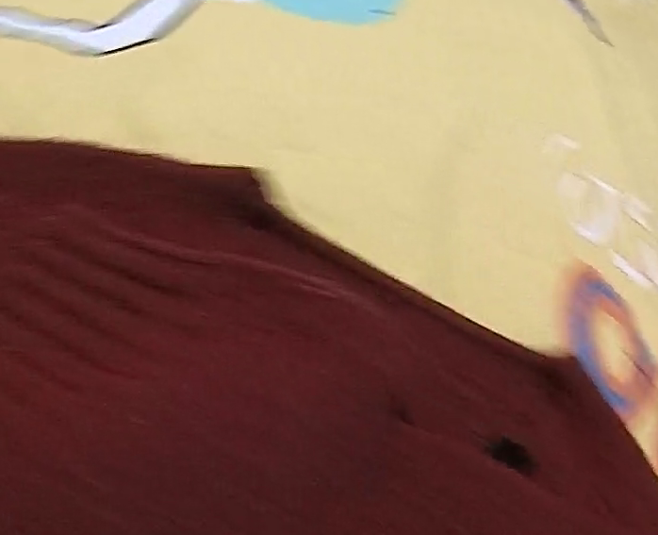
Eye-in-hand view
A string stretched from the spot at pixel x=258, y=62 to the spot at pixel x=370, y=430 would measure 25 cm.
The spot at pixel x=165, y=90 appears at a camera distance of 31 cm.
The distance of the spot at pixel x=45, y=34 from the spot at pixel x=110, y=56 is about 5 cm.
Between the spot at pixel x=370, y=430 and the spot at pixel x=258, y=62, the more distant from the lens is the spot at pixel x=258, y=62.
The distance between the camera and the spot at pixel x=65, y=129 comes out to 27 cm.
